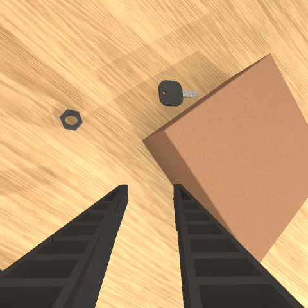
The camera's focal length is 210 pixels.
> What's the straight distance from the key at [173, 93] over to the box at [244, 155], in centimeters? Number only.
10
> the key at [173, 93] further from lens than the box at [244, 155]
yep
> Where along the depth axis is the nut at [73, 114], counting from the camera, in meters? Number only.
0.19
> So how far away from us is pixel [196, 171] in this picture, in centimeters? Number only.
16
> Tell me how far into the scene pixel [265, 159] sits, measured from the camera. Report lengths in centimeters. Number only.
19
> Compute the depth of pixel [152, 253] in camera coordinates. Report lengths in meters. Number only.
0.21
